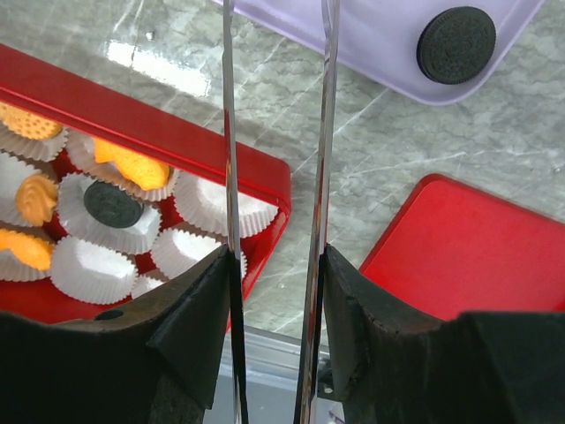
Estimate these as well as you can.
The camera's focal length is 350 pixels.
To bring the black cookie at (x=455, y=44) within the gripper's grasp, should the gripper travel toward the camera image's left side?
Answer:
No.
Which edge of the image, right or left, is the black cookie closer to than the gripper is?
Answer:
Right.
